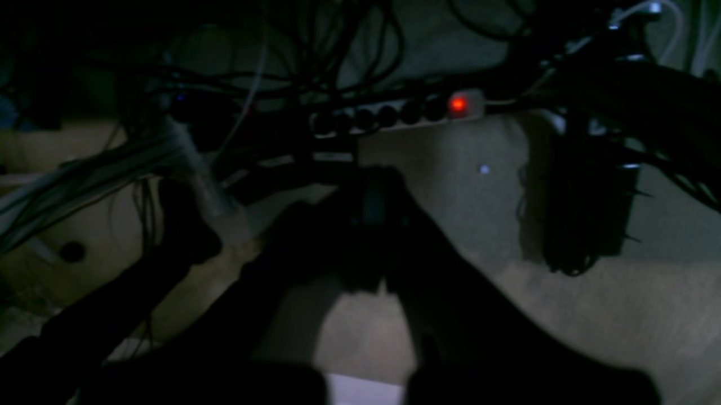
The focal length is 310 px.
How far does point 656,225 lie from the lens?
0.574m

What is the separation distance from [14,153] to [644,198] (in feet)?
5.876

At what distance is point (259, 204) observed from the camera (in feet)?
2.712

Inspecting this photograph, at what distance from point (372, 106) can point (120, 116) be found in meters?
0.726

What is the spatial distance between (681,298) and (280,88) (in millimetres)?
951

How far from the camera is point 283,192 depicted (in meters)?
0.785

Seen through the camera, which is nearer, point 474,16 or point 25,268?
point 474,16

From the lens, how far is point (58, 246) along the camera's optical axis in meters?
1.208

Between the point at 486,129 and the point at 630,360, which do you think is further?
the point at 630,360

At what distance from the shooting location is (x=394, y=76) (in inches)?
22.69

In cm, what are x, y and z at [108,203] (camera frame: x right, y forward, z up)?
(-84.7, 99.7, 0.8)

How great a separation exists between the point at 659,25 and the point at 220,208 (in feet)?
3.070

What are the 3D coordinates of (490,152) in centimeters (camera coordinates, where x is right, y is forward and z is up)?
(24.3, 59.7, 10.4)

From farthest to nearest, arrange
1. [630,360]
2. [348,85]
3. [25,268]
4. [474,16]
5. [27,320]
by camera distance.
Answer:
[27,320] > [25,268] > [630,360] > [348,85] > [474,16]

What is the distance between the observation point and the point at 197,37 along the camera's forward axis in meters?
0.647

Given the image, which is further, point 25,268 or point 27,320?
point 27,320

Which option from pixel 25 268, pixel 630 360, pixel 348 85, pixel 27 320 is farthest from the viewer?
pixel 27 320

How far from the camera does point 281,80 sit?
64.1 centimetres

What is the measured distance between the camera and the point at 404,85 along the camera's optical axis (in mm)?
578

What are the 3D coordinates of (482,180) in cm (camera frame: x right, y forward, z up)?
(23.8, 62.7, 5.1)

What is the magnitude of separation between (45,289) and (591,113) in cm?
219.1

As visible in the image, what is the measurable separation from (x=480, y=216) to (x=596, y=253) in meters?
0.218

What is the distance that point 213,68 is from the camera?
0.672 meters
